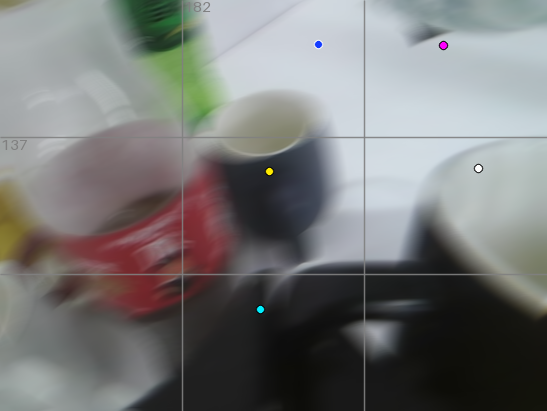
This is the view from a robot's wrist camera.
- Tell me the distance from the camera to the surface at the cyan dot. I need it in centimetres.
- 9.4 cm, roughly.
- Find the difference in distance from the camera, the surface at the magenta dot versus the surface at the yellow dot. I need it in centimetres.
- 20.9 cm farther.
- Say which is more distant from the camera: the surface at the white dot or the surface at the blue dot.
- I think the surface at the blue dot.
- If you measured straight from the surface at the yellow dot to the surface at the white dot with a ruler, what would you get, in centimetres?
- I get 16.7 cm.
